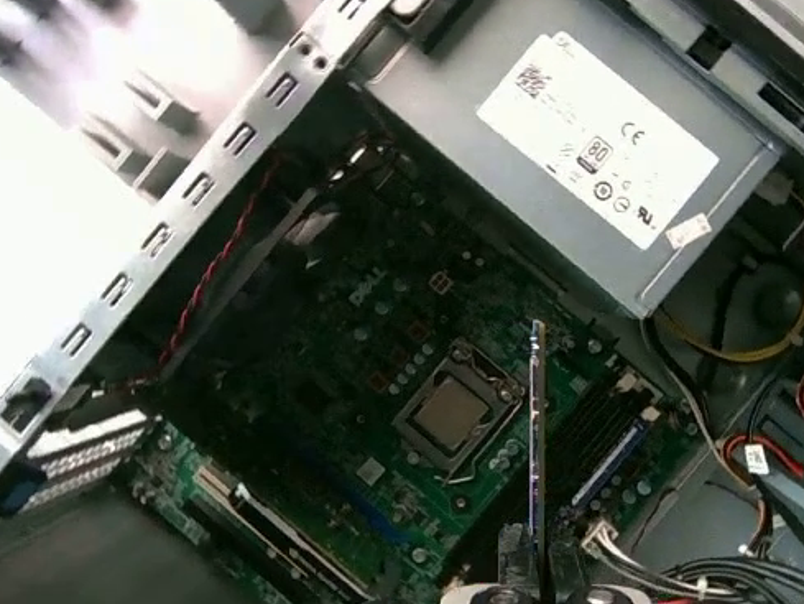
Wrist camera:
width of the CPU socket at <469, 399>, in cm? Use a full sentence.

The CPU socket at <469, 399> is roughly 6.5 centimeters across.

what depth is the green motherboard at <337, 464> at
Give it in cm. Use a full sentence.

In camera coordinates, the green motherboard at <337, 464> has a depth of 37.7 centimeters.

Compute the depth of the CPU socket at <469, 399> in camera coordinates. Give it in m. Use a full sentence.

Along the camera's viewing axis, the CPU socket at <469, 399> is 0.370 meters out.

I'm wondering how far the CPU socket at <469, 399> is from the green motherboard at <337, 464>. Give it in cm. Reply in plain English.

Straight-line distance, the green motherboard at <337, 464> to the CPU socket at <469, 399>: 8.6 centimeters.

